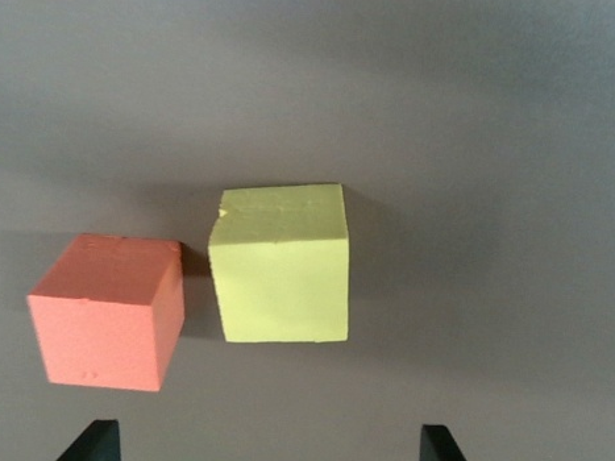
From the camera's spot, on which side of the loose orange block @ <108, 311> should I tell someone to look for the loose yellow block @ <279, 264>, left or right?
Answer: right
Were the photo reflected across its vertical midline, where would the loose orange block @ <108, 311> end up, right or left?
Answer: right
